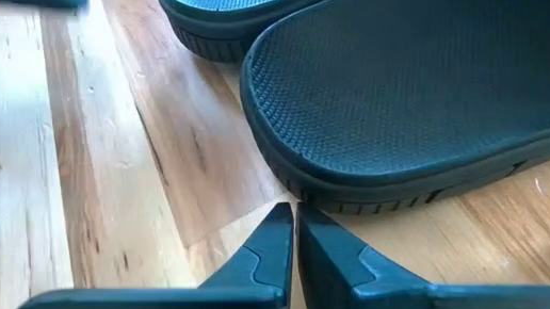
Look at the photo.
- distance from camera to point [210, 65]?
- It's 16.8 cm away.
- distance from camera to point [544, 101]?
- It's 10.5 cm away.
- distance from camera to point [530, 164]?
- It's 10.7 cm away.
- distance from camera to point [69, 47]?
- It's 20.2 cm away.
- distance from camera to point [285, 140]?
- It's 11.0 cm away.
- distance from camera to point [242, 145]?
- It's 14.0 cm away.
